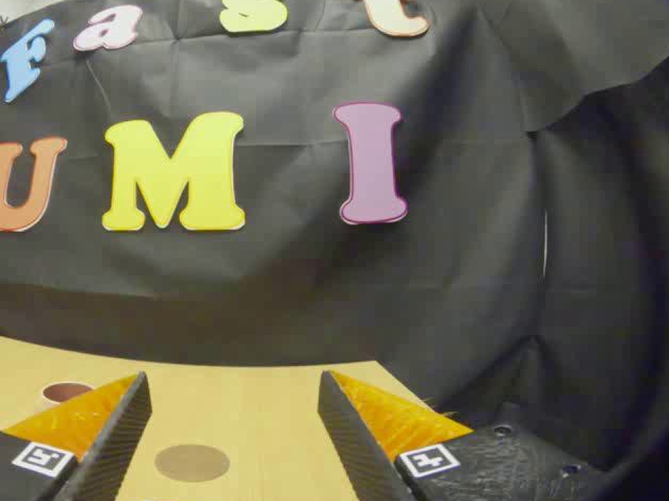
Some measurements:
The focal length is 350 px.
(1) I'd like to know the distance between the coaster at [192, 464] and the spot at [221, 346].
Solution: approx. 40.6 cm
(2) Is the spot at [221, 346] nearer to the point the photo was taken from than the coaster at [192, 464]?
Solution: no
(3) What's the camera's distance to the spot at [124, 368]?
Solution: approx. 60.9 cm
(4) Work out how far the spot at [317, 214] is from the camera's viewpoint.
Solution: approx. 73.5 cm
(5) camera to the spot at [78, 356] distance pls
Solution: approx. 61.2 cm
